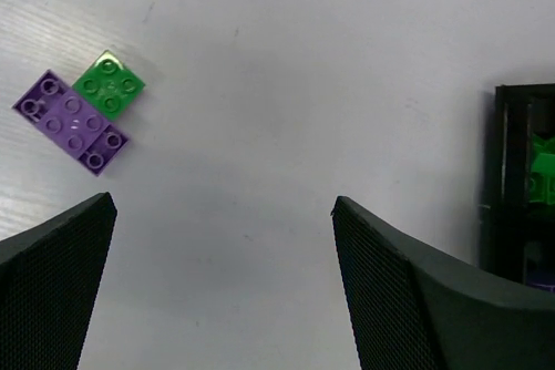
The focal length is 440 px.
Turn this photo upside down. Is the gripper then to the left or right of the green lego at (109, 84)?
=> Left
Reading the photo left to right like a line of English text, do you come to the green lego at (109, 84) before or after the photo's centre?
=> Before
